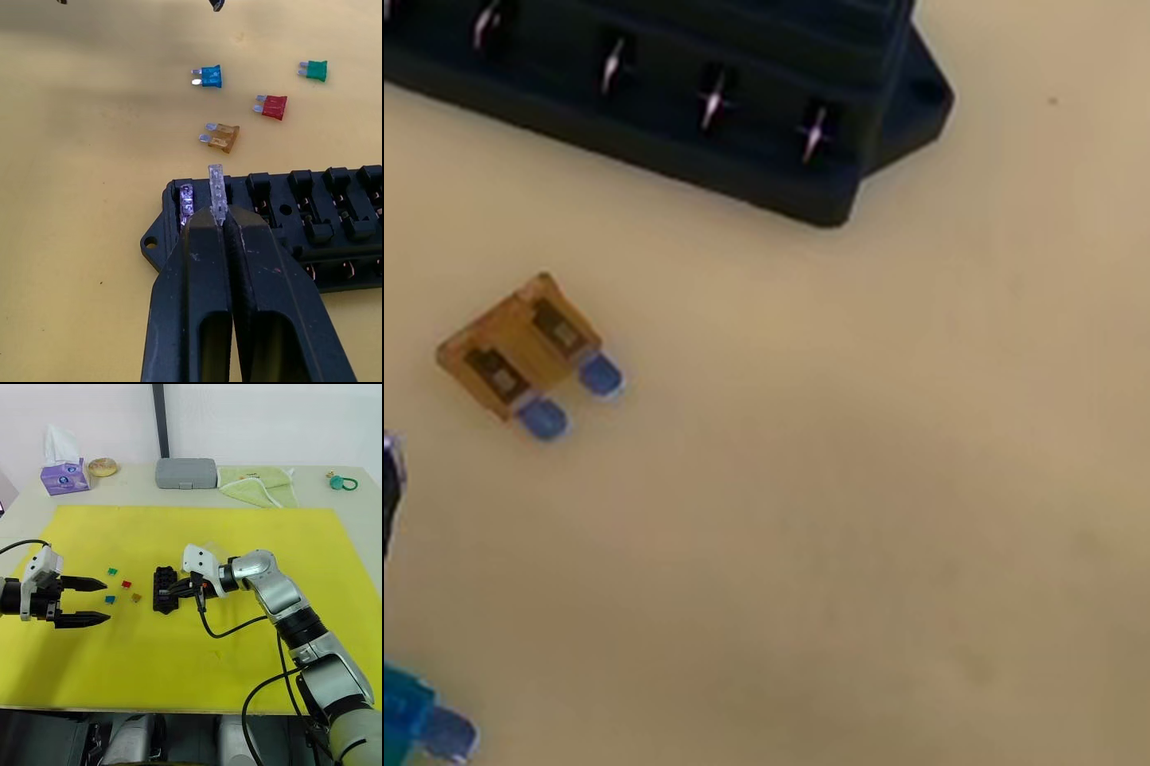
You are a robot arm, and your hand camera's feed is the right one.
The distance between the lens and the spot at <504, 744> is 5.5 inches.
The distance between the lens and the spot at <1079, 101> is 8.2 inches.
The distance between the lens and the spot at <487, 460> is 6.3 inches.
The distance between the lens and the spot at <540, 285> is 6.8 inches.
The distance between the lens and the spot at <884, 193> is 7.7 inches.
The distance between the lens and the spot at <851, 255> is 7.4 inches.
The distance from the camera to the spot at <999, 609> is 6.3 inches.
